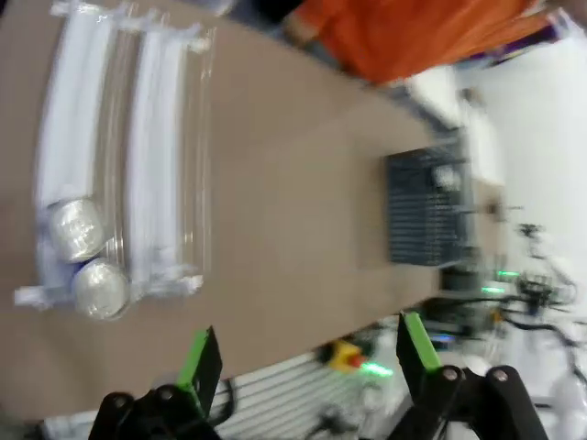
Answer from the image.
Input: Between the surface at <265, 271> and the surface at <568, 156>, which is nearer the lens?
Output: surface at <265, 271>
Input: For this image, determine the depth of the surface at <292, 418>. Answer in inches. Leave out the unit.
Output: 30.4
Input: Checking: how far is the surface at <407, 131> from my camera right now (inches)? Leave out the unit.
Output: 37.2
Input: From this vantage point, how far off is the surface at <68, 296> (inches)? Leave out the unit.
Output: 12.4
Input: Say how much deeper the surface at <171, 126> sits than the surface at <56, 82>. Answer in inches. Leave out the unit.
Output: 4.8
